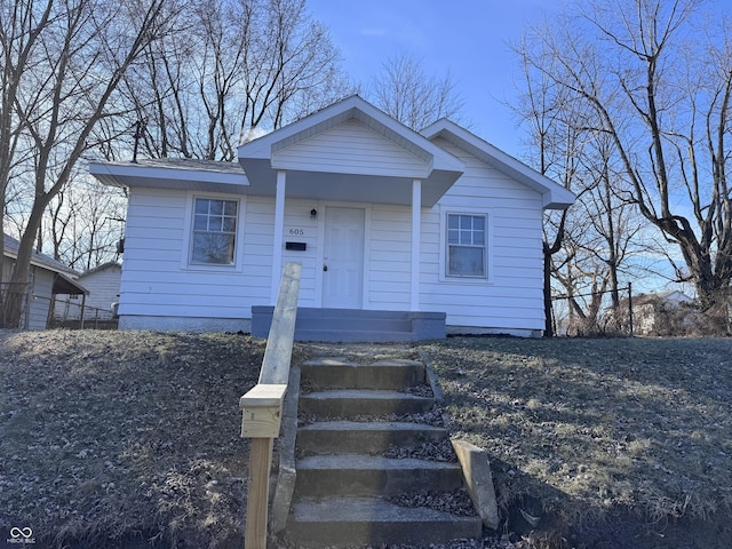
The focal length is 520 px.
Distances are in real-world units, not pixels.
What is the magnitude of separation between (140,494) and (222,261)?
6.73 metres

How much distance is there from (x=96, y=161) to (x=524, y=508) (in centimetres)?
910

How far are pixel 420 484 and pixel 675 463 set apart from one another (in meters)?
1.98

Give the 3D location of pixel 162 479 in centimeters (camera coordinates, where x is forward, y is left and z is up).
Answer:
(359, 141, -143)

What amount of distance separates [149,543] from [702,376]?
5.92 metres

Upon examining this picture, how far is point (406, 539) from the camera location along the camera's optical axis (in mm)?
3273

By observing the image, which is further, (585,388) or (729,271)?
(729,271)

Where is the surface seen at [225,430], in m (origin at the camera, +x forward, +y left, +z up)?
(4.27, 1.16, -1.29)

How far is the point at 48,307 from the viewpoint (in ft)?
63.3

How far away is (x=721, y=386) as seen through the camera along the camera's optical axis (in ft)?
18.6

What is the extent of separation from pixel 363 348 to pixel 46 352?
383 centimetres

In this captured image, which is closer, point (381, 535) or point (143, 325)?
point (381, 535)

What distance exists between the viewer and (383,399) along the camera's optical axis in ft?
15.5

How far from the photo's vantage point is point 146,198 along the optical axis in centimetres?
966

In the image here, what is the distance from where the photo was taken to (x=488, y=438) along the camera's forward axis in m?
4.22

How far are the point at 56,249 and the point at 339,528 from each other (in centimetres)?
3554

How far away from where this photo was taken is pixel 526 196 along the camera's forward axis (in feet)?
34.4

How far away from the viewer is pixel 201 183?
9.45 m

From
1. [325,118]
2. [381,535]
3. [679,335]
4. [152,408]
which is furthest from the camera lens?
[679,335]

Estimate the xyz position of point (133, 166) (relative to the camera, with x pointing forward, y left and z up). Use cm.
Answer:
(930, 419, 195)

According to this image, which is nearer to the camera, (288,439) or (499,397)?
(288,439)

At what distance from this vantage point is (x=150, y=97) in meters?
20.7

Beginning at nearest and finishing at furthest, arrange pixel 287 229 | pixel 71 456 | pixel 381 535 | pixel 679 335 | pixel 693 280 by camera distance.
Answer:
pixel 381 535 → pixel 71 456 → pixel 287 229 → pixel 679 335 → pixel 693 280
